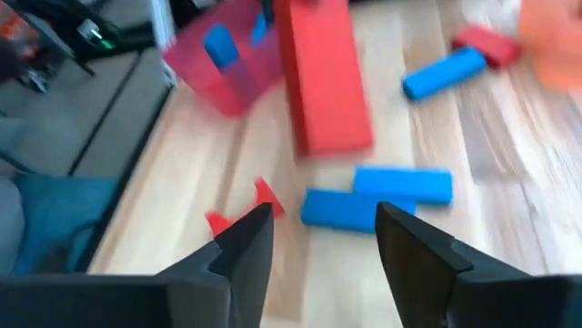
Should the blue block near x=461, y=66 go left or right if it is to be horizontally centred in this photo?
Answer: left
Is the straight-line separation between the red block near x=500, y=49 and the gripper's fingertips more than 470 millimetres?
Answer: no
